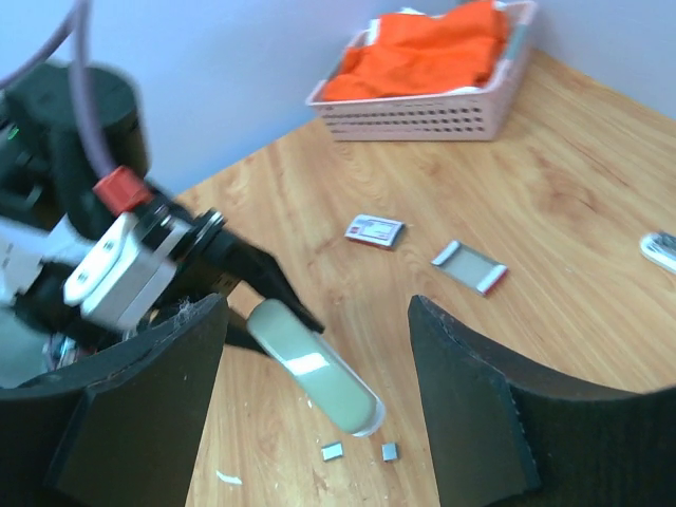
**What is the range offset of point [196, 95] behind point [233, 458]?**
The range offset of point [196, 95] beyond point [233, 458] is 30.7 cm.

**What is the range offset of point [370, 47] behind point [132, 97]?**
The range offset of point [370, 47] beyond point [132, 97] is 44.2 cm.

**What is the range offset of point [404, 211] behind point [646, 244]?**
The range offset of point [404, 211] beyond point [646, 244] is 16.3 cm.

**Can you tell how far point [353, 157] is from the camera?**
The range from the camera to point [353, 157] is 65.0 cm.

